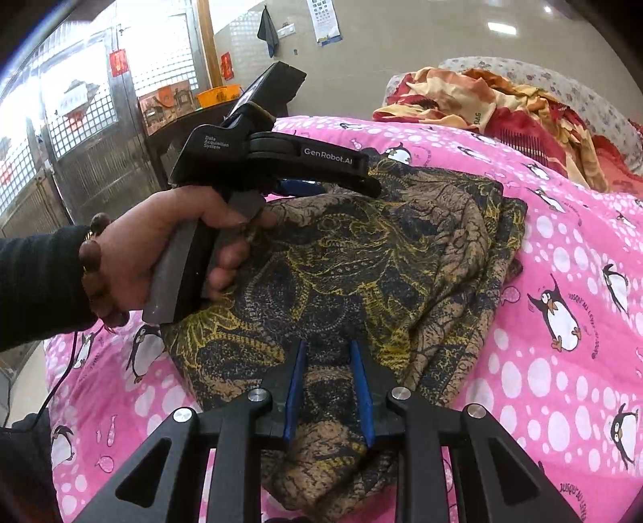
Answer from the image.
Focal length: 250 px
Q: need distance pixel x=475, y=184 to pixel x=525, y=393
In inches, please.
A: 7.0
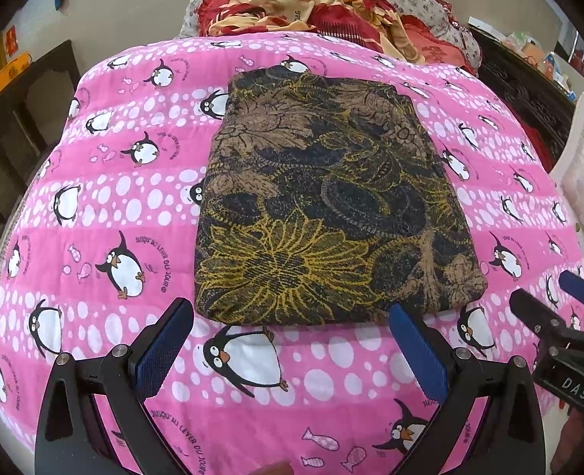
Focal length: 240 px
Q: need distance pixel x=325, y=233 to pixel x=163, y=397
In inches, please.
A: 6.2
